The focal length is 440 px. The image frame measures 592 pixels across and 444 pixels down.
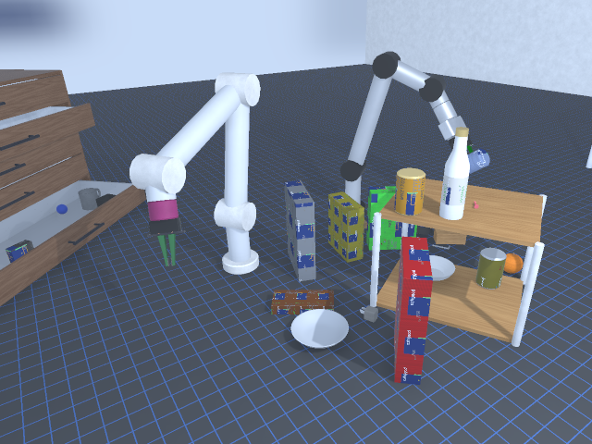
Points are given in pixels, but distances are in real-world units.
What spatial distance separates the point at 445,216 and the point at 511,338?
0.365 metres

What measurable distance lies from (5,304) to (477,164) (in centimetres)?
161.5

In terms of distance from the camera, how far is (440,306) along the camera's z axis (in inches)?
49.10

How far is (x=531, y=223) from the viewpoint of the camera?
1071 millimetres

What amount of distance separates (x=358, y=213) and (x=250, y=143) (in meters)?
1.577

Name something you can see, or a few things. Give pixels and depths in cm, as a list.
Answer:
- bowl (319, 328): 119.7 cm
- box (346, 226): 145.2 cm
- bottle (455, 178): 105.5 cm

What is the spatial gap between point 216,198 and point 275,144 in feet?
2.899

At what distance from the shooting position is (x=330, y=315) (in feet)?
4.000

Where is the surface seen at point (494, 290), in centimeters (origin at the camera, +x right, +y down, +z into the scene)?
(60.8, 21.1, 130.3)

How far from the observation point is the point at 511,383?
0.998 m

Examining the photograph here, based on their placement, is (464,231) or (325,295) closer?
(464,231)

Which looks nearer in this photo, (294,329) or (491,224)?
(491,224)

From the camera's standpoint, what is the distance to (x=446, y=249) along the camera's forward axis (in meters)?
1.557

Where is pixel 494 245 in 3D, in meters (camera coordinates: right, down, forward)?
(0.732, 0.087, 1.567)

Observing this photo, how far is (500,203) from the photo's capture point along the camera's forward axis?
46.49 inches

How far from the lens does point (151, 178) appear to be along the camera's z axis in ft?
3.627

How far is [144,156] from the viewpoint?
113.4cm
